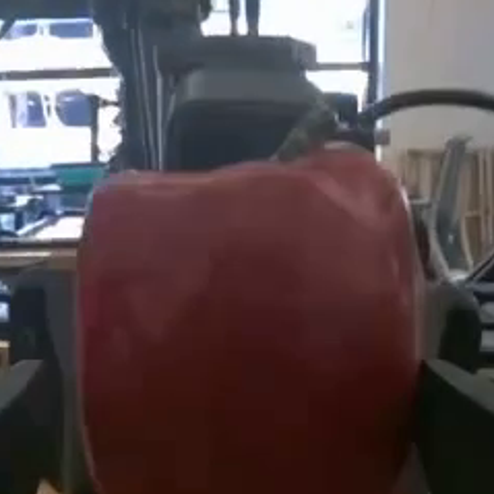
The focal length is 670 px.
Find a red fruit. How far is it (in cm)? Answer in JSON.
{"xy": [251, 282], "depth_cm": 9.8}
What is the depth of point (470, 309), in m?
0.19
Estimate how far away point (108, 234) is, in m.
0.10
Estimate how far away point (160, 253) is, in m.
0.10
